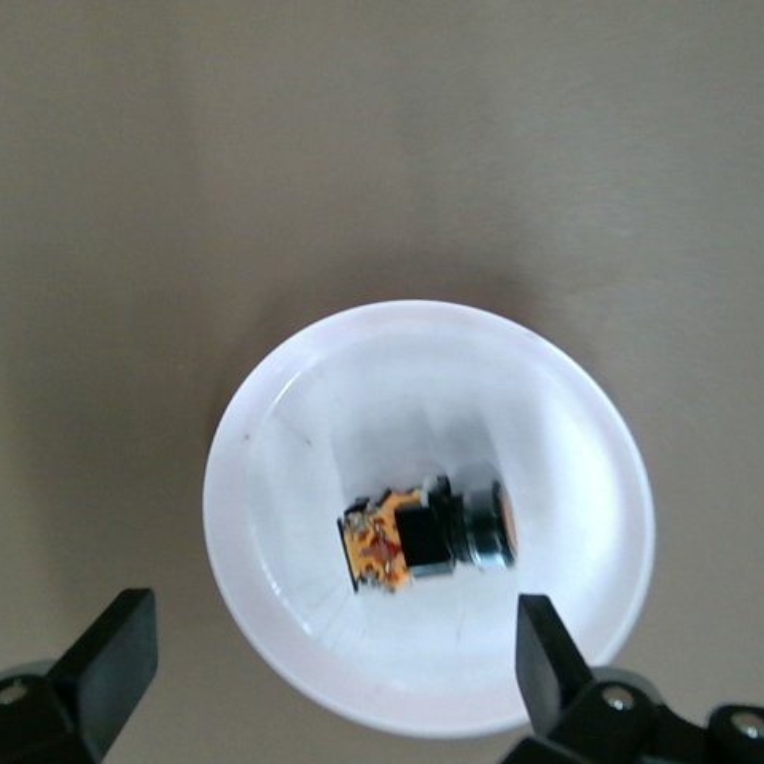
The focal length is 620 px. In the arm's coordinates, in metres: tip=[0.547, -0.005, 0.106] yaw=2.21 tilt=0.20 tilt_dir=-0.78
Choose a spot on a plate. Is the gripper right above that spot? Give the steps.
Plate: pixel (268, 462)
Where the gripper would land: (394, 504)
Gap right in the picture ≈ -0.061 m
Gap up in the picture ≈ 0.008 m
Picture right, in the arm's axes = (cos(yaw), sin(yaw)) = (cos(2.21), sin(2.21)) = (-0.597, 0.803)
Picture up, in the arm's axes = (-sin(yaw), cos(yaw)) = (-0.803, -0.597)
Move = gap right * picture right + gap up * picture up = -0.061 * (-0.597, 0.803) + 0.008 * (-0.803, -0.597) = (0.030, -0.054) m
New position = tip + move = (0.547, -0.005) + (0.030, -0.054) = (0.577, -0.059) m
Distance to move = sqrt(0.030^2 + (-0.054)^2) = 0.062 m
Lined up (within 0.02 m)? 0.062 >= 0.02, so no
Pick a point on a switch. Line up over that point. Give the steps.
Switch: pixel (428, 537)
Where the gripper would land: (394, 504)
Gap right in the picture ≈ 0.014 m
Gap up in the picture ≈ -0.009 m
Picture right, in the arm's axes = (cos(yaw), sin(yaw)) = (cos(2.21), sin(2.21)) = (-0.597, 0.803)
Picture up, in the arm's axes = (-sin(yaw), cos(yaw)) = (-0.803, -0.597)
Move = gap right * picture right + gap up * picture up = 0.014 * (-0.597, 0.803) + (-0.009) * (-0.803, -0.597) = (-0.001, 0.017) m
New position = tip + move = (0.547, -0.005) + (-0.001, 0.017) = (0.546, 0.012) m
Distance to move = sqrt((-0.001)^2 + 0.017^2) = 0.017 m
Already lined up (within 0.02 m)? 0.017 < 0.02, so yes
